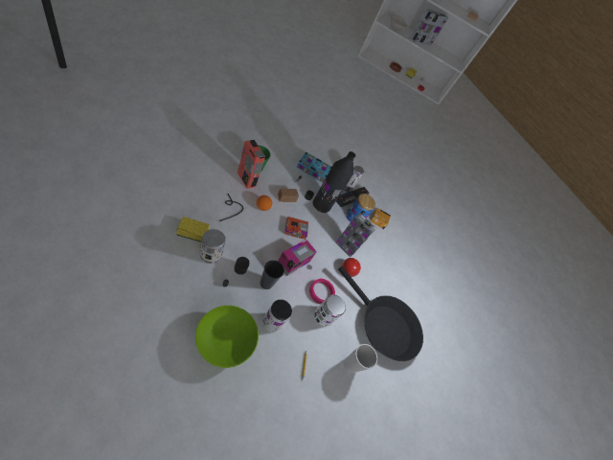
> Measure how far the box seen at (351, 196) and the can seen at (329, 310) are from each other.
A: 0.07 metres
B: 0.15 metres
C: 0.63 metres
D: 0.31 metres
C
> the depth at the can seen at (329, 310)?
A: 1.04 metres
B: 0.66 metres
A
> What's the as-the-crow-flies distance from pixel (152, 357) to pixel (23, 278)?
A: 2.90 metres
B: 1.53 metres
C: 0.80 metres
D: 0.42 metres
D
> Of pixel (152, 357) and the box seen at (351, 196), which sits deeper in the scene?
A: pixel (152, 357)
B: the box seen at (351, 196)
B
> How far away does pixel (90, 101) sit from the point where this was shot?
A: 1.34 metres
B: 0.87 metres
A
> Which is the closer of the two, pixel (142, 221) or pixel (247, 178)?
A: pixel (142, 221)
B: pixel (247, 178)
A
